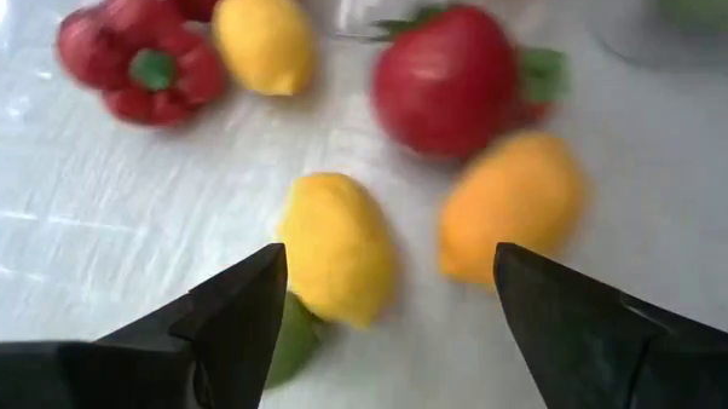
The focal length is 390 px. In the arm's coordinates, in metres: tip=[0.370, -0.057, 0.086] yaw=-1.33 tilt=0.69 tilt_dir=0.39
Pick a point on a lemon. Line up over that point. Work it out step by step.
Lemon: at (340, 246)
Going straight down, the gripper lands at: (395, 283)
Gap right in the image ≈ -0.020 m
Gap up in the image ≈ 0.013 m
Image right, in the arm's axes = (cos(yaw), sin(yaw)) = (cos(-1.33), sin(-1.33)) = (0.238, -0.971)
Image up, in the arm's axes = (-sin(yaw), cos(yaw)) = (0.971, 0.238)
Move = gap right × image right + gap up × image up = -0.020 × (0.238, -0.971) + 0.013 × (0.971, 0.238) = (0.008, 0.023) m
Goal = tip + move = (0.370, -0.057) + (0.008, 0.023) = (0.378, -0.034) m
Distance to move = √(0.008² + 0.023²) = 0.024 m
Lined up before moving (within 0.02 m)? 0.024 ≥ 0.02, so no
